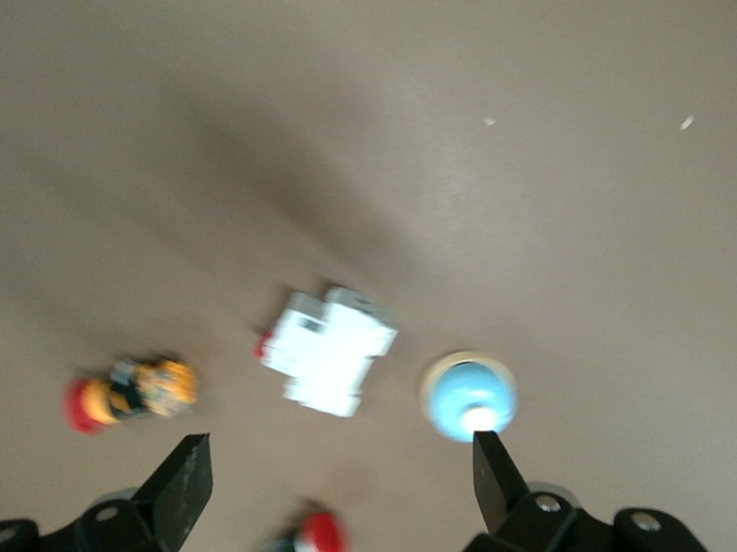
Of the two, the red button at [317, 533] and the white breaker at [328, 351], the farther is the red button.
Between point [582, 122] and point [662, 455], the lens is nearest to point [582, 122].
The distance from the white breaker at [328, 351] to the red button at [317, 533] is 16.1 cm.
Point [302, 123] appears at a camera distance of 28.1 cm.
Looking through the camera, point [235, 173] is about 28.9 cm away.
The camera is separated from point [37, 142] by 28.0 cm.
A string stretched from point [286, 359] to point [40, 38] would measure 24.3 cm.
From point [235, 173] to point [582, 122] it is 22.6 cm.
